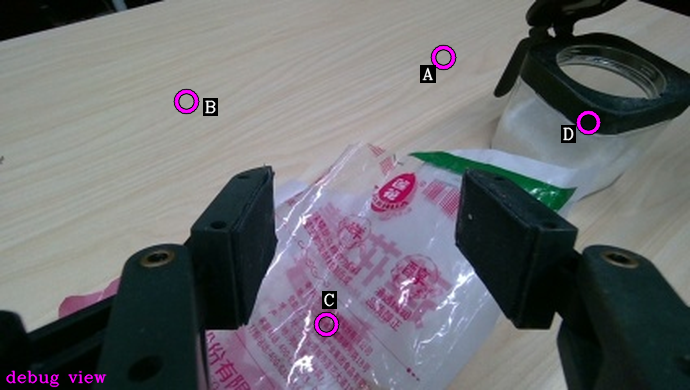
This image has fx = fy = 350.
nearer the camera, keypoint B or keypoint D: keypoint D
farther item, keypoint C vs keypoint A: keypoint A
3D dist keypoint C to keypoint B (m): 0.250
